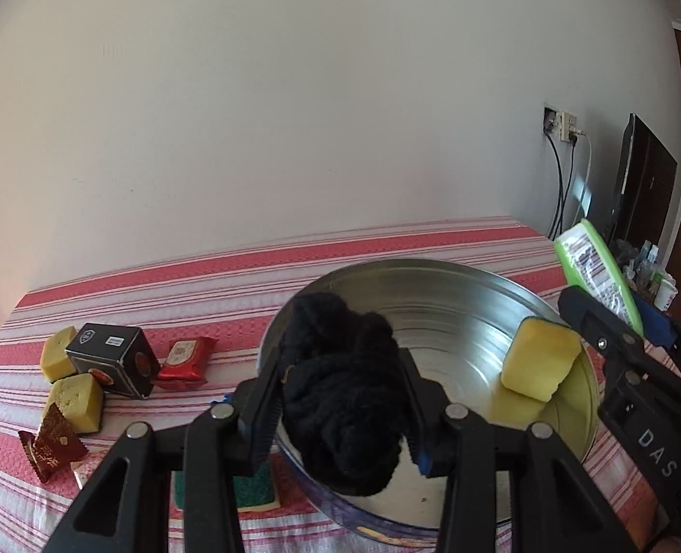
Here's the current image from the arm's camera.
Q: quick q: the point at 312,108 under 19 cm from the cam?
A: Nope.
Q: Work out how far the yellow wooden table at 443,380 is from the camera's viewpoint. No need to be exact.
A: Not visible.
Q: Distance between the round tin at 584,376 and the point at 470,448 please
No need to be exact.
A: 20 cm.
